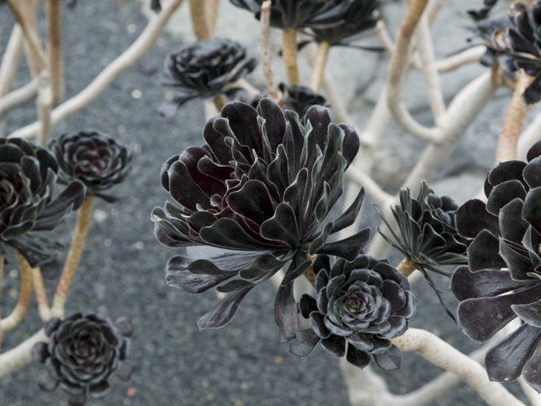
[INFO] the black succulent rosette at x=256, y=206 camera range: 0.64 metres.
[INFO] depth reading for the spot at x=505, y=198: 0.63 metres.
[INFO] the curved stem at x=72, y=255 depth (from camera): 1.01 metres.
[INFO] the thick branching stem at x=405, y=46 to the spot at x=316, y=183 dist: 0.42 metres.
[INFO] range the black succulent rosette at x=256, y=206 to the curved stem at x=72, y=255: 0.43 metres.
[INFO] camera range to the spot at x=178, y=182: 0.66 metres.
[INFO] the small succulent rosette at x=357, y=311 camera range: 0.69 metres.
